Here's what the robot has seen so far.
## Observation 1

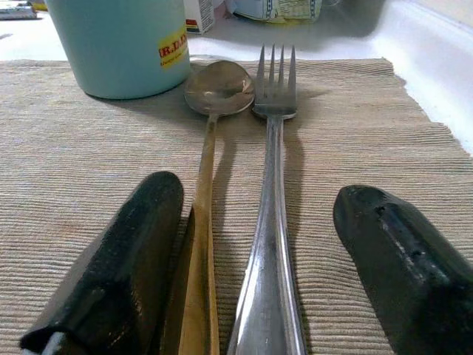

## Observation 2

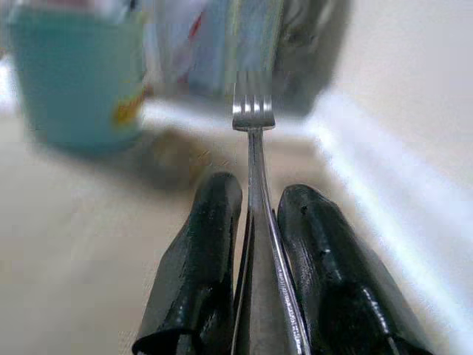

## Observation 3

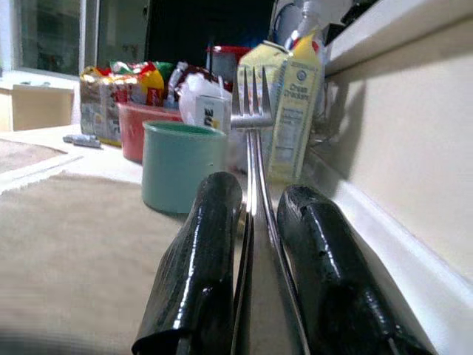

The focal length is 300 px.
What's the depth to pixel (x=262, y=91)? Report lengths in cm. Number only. 17.4
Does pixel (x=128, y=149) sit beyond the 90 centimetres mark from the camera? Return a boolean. False
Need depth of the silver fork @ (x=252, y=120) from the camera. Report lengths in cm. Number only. 16.4
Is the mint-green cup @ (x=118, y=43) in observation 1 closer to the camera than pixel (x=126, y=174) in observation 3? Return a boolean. True
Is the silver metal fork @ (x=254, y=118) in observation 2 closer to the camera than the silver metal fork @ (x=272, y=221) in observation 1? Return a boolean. False
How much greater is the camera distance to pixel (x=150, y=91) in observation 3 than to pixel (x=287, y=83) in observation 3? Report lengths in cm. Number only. 11.6
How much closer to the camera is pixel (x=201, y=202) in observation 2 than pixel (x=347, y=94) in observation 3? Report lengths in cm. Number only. 37.6
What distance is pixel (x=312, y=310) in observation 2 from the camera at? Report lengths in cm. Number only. 6.3
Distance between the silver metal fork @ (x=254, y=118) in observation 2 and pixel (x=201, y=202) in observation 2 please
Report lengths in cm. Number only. 10.3
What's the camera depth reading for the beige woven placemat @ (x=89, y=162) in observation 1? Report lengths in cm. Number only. 12.3
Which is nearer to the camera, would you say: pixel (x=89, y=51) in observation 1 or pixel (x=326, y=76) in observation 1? pixel (x=89, y=51) in observation 1
